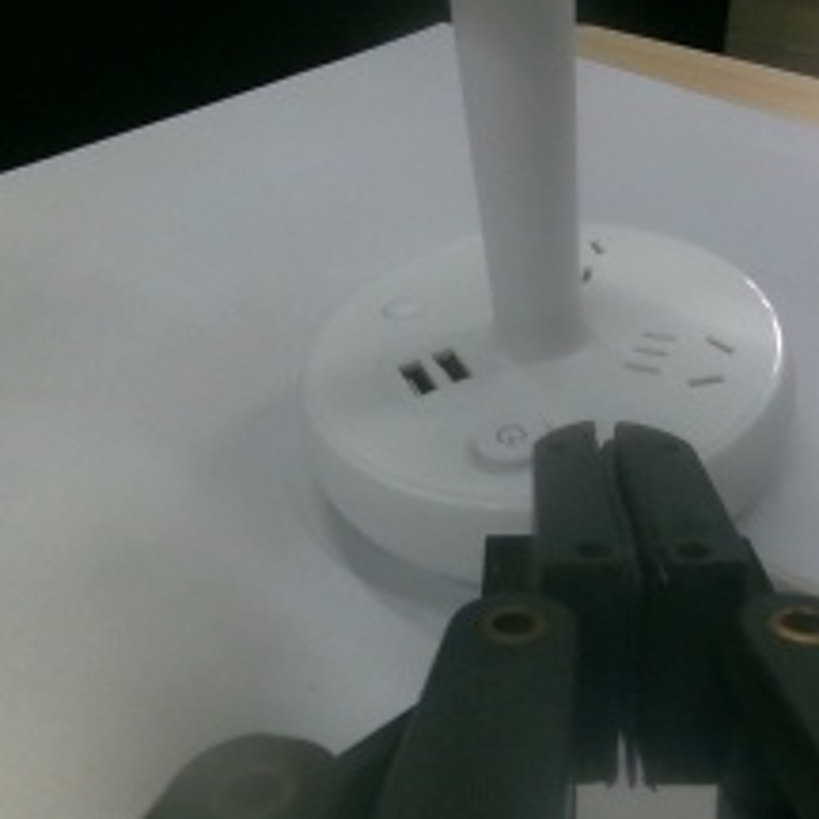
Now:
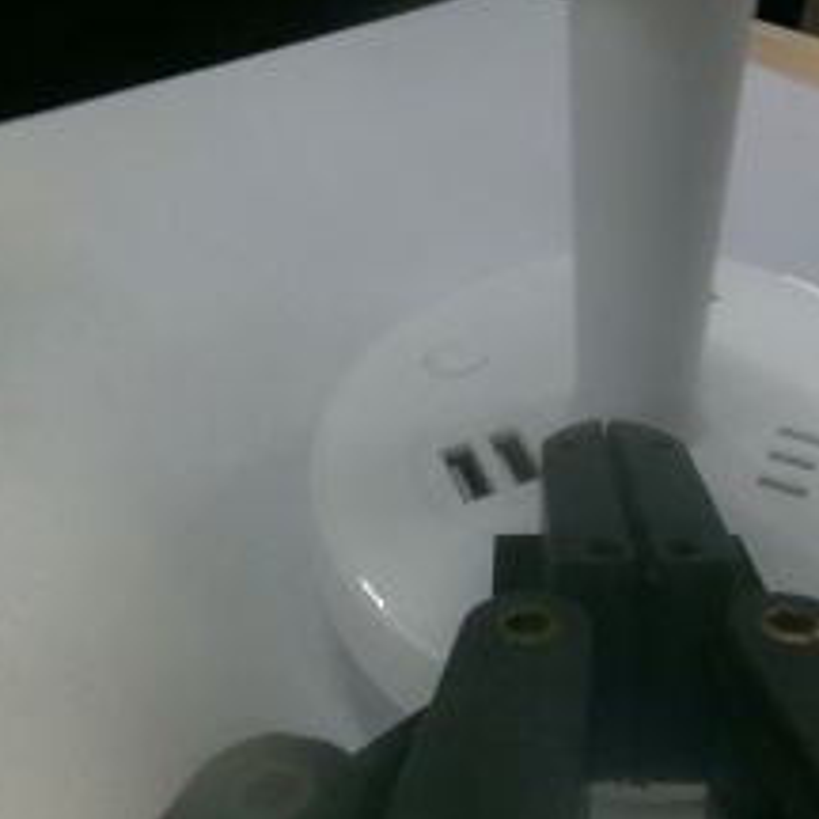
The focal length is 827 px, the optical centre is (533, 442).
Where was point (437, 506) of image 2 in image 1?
[398, 401]
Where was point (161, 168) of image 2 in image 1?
[150, 199]
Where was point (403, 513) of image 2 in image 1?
[373, 408]
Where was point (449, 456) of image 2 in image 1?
[404, 371]
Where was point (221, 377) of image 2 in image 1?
[222, 352]
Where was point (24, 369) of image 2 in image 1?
[59, 360]
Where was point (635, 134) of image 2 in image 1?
[505, 123]
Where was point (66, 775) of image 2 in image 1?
[138, 621]
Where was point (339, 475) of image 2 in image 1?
[325, 389]
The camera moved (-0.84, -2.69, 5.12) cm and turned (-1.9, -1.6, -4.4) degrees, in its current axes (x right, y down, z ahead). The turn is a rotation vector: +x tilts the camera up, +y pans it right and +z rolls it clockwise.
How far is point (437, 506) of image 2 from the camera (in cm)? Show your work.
Match in image 1: (398, 401)
Lens distortion: small
Without the rotation = (398, 401) rotated by (1.9, 1.6, 4.4) degrees = (426, 364)
Parallax in y = 364 - 506 = -142 px
Pixels from centre = 364 - 442 = -78 px
Depth = (focal length · move down - pixels from centre · move ahead) / parallax = (827 · (-2.69) - (-78) · 5.12) / (-142) = (-2224.63 - (-399.36)) / (-142) = -1825.27 / (-142) = 12.9 cm
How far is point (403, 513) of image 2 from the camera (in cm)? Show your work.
Match in image 1: (373, 408)
Lens distortion: small
Without the rotation = (373, 408) rotated by (1.9, 1.6, 4.4) degrees = (401, 369)
Parallax in y = 369 - 513 = -144 px
Pixels from centre = 369 - 442 = -73 px
Depth = (focal length · move down - pixels from centre · move ahead) / parallax = (827 · (-2.69) - (-73) · 5.12) / (-144) = (-2224.63 - (-373.76)) / (-144) = -1850.87 / (-144) = 12.9 cm
